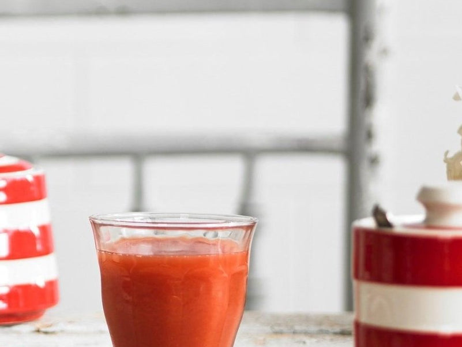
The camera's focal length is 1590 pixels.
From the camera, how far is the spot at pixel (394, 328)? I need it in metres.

About 0.670 metres.

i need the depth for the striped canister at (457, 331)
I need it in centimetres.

Its depth is about 66.3 centimetres.

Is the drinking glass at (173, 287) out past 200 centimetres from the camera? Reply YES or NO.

NO.

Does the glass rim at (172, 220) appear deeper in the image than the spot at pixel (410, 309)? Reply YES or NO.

YES.

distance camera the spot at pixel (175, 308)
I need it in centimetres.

81.2 centimetres, roughly.

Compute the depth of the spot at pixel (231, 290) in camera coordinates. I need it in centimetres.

Looks like 83.1 centimetres.

